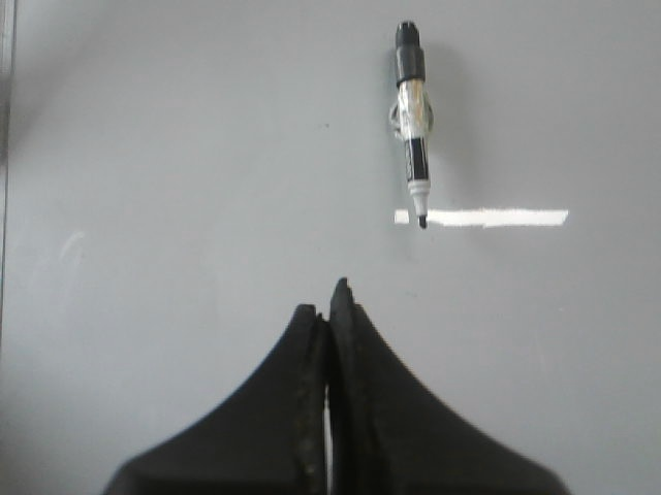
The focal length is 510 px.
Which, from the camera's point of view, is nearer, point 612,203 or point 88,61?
point 612,203

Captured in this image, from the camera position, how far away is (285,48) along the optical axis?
36.8 cm

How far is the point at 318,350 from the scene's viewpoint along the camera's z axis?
108mm

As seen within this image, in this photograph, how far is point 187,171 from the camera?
365mm

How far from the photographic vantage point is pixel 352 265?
1.160 feet

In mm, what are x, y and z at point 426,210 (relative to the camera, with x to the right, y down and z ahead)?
(61, -9, 328)

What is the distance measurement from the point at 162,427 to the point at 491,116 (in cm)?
31.4

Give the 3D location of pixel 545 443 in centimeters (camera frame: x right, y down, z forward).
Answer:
(14.2, 14.5, 33.7)

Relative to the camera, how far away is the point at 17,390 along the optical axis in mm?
357

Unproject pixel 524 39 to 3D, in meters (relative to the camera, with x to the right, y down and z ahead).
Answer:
(0.136, -0.130, 0.359)

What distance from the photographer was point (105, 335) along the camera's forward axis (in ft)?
1.174

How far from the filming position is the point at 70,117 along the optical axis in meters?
0.372

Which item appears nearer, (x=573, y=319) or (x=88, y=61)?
(x=573, y=319)

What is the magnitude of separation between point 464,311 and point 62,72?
33.7 centimetres

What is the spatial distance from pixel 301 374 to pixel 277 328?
0.892ft

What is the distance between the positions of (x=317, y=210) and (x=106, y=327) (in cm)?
16.9

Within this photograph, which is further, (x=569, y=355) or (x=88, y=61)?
(x=88, y=61)

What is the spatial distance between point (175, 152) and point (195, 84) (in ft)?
0.171

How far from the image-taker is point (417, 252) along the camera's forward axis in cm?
35.2

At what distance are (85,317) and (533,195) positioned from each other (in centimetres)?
32.4

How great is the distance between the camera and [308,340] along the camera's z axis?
105 millimetres
